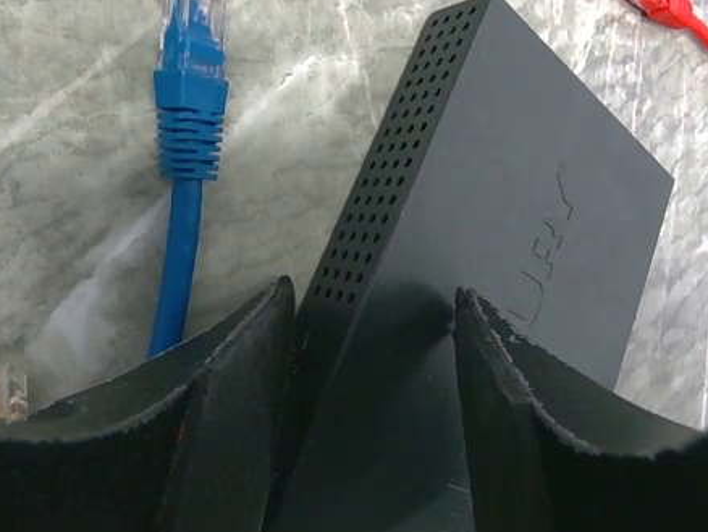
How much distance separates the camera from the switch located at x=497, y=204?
0.160 meters
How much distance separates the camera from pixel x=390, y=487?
0.150 meters
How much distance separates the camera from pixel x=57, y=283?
0.129 meters
